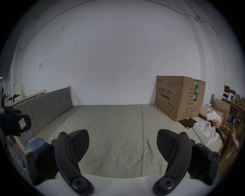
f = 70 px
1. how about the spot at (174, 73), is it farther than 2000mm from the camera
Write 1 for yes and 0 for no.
0
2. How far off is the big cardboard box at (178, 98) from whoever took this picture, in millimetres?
approximately 607mm
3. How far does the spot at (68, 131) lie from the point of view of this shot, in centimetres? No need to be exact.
approximately 51cm
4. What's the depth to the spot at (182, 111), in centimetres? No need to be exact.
approximately 61cm
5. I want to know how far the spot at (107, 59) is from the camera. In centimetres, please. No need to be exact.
approximately 100cm
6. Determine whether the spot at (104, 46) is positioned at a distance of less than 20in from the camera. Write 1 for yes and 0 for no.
0
